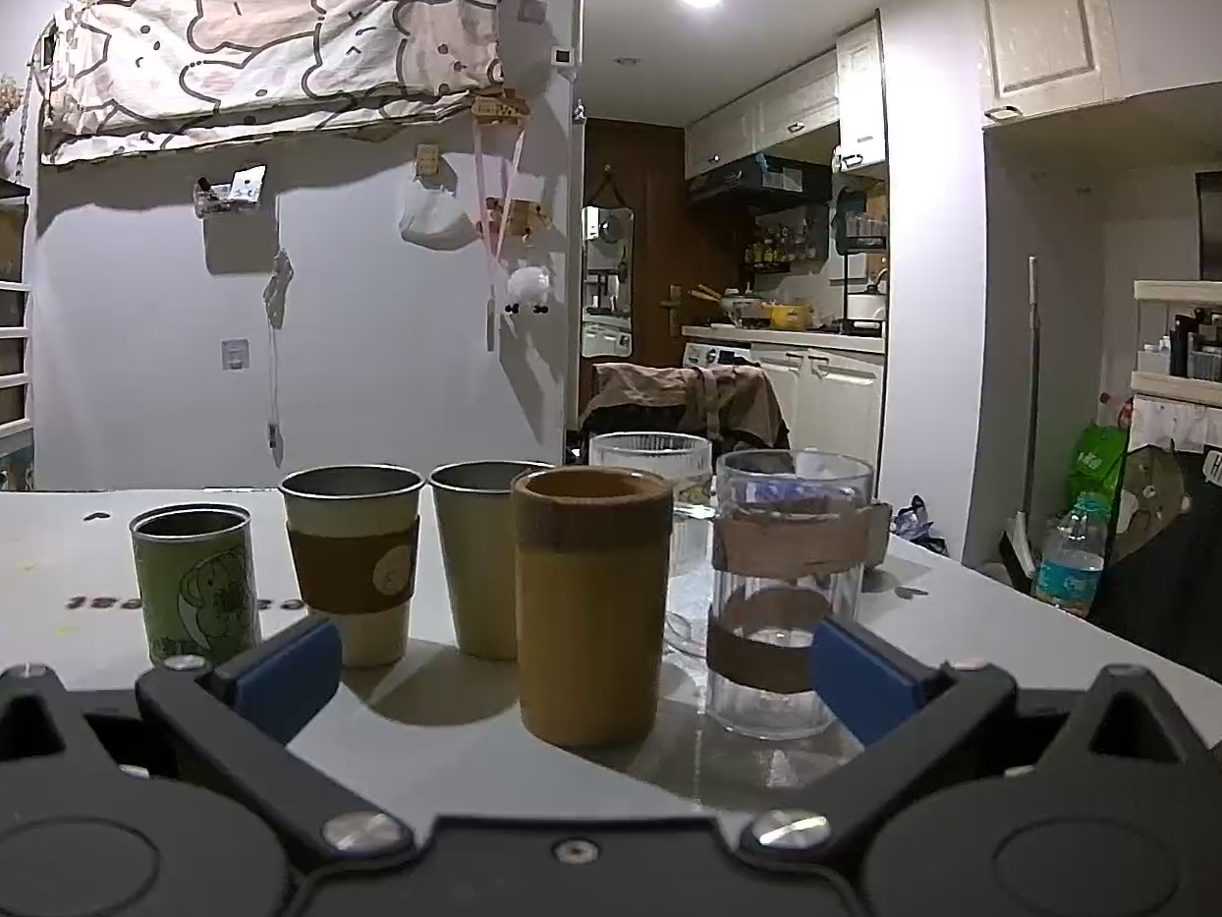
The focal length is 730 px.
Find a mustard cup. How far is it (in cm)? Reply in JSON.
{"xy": [590, 604], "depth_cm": 29.5}
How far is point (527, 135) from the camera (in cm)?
131.6
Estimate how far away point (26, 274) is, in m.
1.11
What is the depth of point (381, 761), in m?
0.29
